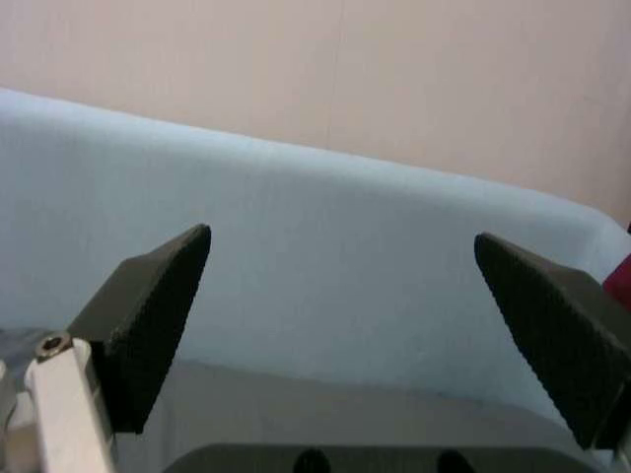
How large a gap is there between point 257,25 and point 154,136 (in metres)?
0.407

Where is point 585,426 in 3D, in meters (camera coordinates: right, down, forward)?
(0.069, 0.036, 0.080)

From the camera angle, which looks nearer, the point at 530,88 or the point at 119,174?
the point at 119,174

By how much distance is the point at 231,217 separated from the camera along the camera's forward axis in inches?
14.79

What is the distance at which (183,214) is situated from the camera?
376 mm

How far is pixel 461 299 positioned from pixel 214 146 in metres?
0.330

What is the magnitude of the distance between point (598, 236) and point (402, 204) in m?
0.241

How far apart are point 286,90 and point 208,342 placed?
465 mm

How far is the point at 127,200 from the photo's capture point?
0.372 meters

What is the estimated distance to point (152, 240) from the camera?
38.1cm

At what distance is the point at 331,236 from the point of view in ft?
1.253

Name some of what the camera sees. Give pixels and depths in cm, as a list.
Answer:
- light blue backrest (325, 256): 38.7 cm

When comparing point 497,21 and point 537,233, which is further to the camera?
point 497,21

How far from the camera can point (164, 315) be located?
0.091m

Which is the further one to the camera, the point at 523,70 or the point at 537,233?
the point at 523,70

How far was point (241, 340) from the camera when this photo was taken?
0.408 meters

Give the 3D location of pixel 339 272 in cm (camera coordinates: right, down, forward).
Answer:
(3.3, 3.1, 39.1)

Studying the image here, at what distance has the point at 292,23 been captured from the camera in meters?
0.680
